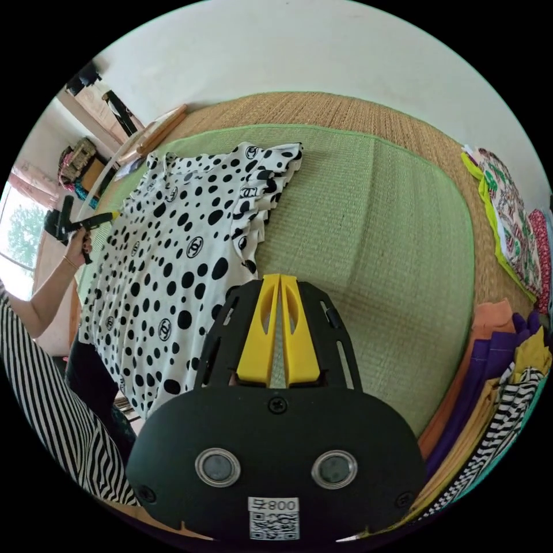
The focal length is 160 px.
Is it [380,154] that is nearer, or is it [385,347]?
[385,347]

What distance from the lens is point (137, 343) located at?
25.2 cm

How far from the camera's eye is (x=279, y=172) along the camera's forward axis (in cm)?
24.3

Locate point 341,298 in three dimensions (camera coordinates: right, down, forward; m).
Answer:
(0.084, 0.021, 0.202)

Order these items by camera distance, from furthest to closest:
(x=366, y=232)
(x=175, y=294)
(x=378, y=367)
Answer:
(x=175, y=294) > (x=366, y=232) > (x=378, y=367)

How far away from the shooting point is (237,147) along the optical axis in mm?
278

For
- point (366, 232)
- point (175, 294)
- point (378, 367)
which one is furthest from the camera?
point (175, 294)

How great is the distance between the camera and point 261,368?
62mm

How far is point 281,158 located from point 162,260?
0.302 meters

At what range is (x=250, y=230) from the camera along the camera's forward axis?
0.241 meters

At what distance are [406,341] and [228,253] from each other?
0.287 m

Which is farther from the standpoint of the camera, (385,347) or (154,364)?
(154,364)

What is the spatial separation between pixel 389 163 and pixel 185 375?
541 millimetres

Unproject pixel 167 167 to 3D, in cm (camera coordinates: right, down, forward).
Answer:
(-34.6, -36.0, 35.9)

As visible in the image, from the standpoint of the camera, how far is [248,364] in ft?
0.204

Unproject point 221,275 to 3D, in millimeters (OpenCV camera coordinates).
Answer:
(-83, -10, 230)

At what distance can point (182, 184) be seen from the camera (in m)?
0.319

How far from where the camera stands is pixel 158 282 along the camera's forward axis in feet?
0.888

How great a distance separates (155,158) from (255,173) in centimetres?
44.4

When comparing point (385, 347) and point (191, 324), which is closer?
point (385, 347)

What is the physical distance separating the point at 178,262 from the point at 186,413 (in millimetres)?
287

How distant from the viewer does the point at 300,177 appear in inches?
9.90

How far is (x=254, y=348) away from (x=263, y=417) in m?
0.031
